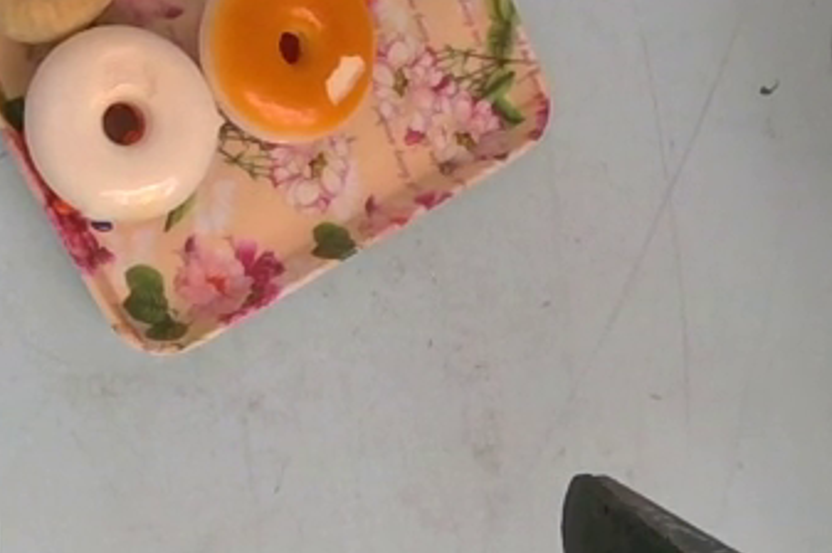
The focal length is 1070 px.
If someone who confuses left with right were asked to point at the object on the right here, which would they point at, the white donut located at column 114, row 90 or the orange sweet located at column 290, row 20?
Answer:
the white donut
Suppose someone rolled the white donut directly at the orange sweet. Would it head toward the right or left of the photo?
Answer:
right
